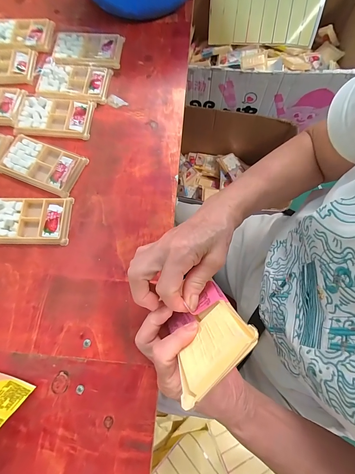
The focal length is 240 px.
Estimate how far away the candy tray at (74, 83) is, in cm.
46.2
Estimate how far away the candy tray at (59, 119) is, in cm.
44.1
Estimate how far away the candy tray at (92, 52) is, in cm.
48.4
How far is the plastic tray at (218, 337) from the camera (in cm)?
21.7
